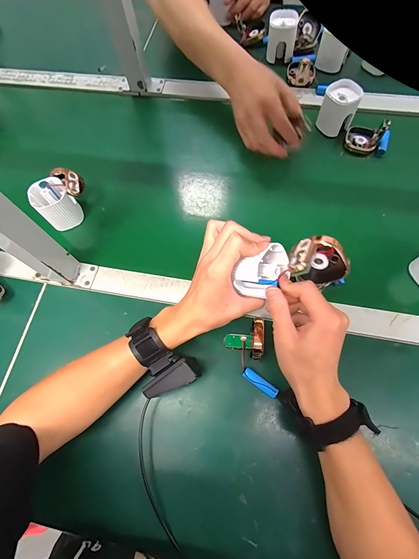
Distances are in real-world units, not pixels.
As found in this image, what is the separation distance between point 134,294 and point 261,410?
248 millimetres

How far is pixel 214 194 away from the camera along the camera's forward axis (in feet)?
1.64

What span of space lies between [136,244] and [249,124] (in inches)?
11.85

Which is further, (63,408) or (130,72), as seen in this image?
(130,72)

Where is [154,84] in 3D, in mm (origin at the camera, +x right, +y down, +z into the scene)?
(-116, -415, 618)

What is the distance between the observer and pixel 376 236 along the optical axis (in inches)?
18.23

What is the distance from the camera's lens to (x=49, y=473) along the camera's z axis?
311 mm

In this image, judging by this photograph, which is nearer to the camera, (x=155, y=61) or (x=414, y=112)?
(x=414, y=112)

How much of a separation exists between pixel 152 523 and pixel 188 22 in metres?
0.75

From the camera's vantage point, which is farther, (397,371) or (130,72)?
(130,72)

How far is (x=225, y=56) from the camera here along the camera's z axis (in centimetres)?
48.8

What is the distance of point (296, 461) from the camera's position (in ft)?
1.05

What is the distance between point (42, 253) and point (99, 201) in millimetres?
153

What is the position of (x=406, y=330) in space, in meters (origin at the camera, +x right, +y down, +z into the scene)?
(0.276, 0.073, 0.375)

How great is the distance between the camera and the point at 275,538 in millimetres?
293

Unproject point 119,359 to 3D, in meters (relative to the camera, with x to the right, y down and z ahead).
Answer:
(-0.104, 0.093, 0.314)

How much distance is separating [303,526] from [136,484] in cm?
20.3

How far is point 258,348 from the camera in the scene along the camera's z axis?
1.081 feet

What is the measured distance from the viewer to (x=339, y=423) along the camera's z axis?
0.25 metres

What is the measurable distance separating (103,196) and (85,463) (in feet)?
1.37

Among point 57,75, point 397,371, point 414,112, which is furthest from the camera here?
point 57,75

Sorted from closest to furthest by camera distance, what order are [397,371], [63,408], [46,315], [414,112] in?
[63,408] → [397,371] → [46,315] → [414,112]

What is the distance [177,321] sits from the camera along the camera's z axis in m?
0.31
